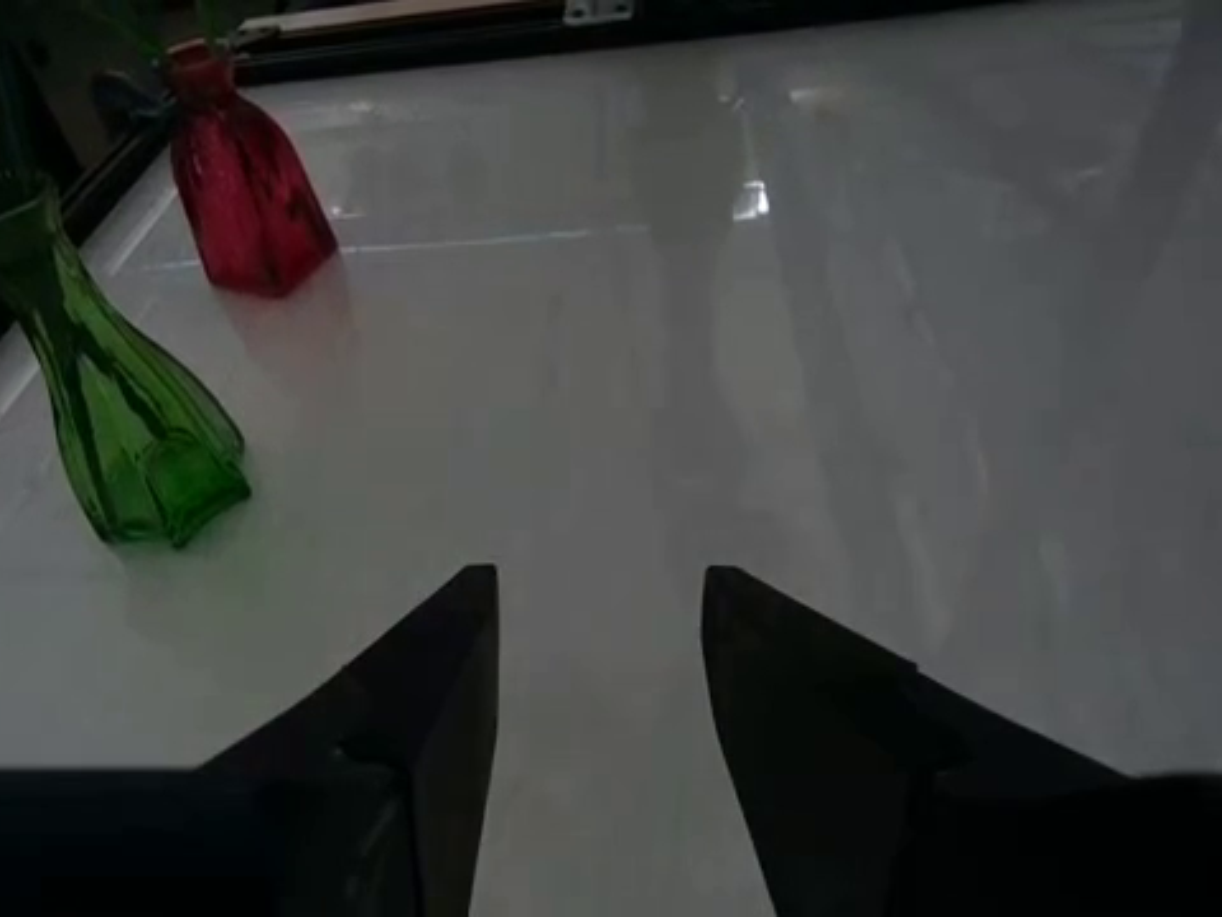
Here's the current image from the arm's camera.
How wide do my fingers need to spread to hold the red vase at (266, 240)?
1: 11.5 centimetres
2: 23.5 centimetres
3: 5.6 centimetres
3
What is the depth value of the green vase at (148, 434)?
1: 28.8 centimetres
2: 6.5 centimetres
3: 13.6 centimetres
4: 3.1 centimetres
1
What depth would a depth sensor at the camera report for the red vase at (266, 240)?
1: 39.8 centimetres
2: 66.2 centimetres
1
